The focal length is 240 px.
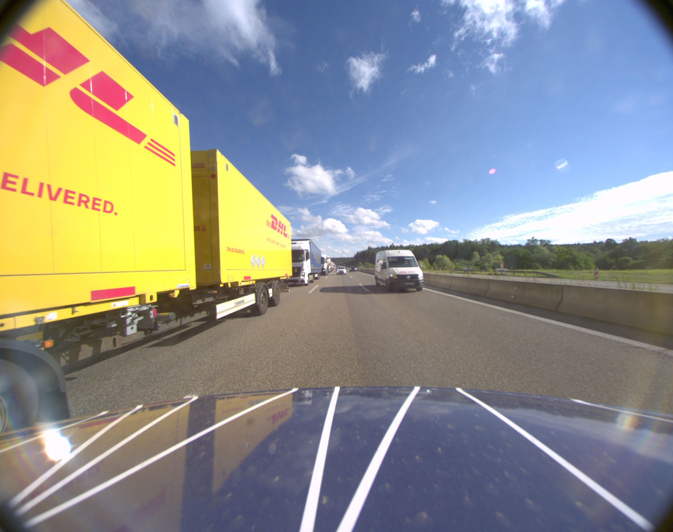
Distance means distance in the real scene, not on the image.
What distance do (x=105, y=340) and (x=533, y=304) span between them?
36.3 ft

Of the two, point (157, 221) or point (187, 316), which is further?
point (187, 316)

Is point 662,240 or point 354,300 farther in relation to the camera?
point 662,240

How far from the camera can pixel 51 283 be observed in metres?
2.04

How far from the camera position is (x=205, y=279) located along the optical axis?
4.85m

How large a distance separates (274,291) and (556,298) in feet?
31.1

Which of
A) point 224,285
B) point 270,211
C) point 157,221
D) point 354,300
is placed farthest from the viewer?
point 354,300

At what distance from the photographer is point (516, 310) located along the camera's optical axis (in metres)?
8.24

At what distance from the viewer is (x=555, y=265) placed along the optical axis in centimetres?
7501

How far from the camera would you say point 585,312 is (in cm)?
641

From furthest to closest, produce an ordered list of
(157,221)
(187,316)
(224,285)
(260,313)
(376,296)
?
(376,296) > (260,313) > (187,316) > (224,285) > (157,221)

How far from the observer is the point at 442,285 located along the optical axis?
15.5m

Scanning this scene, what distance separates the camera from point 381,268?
15535 millimetres

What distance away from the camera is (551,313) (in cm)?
730

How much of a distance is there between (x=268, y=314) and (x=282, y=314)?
0.58 meters

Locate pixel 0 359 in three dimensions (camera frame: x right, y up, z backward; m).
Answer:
(-3.08, -0.83, -2.15)

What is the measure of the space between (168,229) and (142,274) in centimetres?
81

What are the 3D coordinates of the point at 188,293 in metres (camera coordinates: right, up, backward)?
(-2.45, -0.41, -3.89)

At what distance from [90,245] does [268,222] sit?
6.47m

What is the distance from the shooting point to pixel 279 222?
1037 centimetres

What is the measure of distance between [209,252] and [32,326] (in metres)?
3.06

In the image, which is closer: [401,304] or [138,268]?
[138,268]

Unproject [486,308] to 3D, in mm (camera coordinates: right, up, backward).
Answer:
(5438, -1464, -8613)
